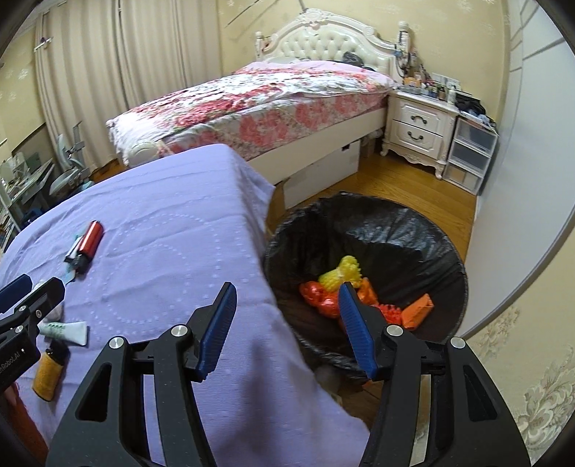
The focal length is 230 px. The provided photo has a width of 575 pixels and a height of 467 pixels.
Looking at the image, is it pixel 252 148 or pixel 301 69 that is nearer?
pixel 252 148

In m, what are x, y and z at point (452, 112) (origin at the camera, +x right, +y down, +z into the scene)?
(1.110, -0.810, 1.038)

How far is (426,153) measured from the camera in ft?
4.438

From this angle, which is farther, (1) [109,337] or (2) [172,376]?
(1) [109,337]

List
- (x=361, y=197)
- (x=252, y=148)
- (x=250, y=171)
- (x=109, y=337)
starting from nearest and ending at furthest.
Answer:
1. (x=109, y=337)
2. (x=361, y=197)
3. (x=250, y=171)
4. (x=252, y=148)

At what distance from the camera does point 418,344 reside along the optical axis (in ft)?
0.213

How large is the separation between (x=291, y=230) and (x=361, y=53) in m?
2.094

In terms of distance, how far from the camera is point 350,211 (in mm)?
361

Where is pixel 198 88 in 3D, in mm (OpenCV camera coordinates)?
(-678, -1093, 1346)

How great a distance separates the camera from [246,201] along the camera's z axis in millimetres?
273

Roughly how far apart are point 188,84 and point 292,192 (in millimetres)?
2481

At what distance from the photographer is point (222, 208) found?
0.762 feet

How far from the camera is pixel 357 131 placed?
4.155 ft

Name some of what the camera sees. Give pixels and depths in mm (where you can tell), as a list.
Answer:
- white wardrobe wall (536, 141)
- red tube (90, 240)
- black-lined bin (414, 229): 314 mm

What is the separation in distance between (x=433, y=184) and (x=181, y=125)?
62.19 inches

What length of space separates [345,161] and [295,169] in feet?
1.479

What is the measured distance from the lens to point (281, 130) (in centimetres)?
84.2

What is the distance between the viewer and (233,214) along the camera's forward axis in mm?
225
